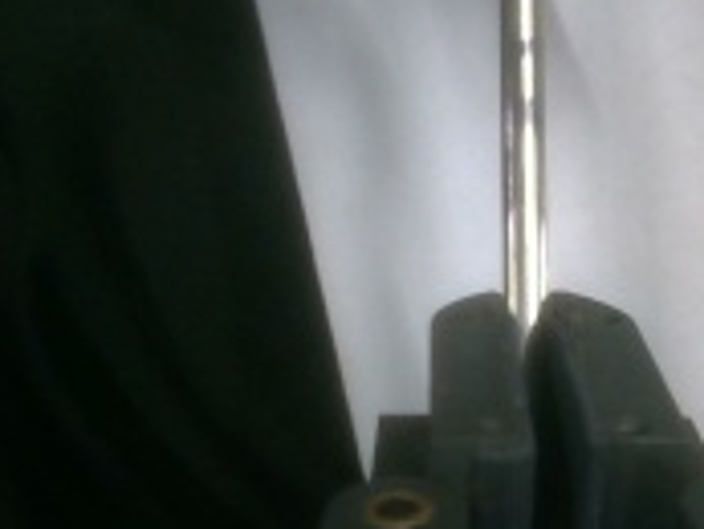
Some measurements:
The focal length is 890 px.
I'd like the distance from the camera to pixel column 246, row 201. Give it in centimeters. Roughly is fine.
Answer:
25 centimeters
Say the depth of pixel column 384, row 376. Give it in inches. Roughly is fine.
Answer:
6 inches
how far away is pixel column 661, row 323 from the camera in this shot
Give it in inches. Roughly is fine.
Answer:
6 inches
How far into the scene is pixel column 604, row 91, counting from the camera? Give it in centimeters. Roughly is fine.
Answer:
17 centimeters
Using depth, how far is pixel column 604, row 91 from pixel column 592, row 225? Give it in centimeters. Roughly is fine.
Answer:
3 centimeters
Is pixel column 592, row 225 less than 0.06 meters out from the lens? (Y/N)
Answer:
N
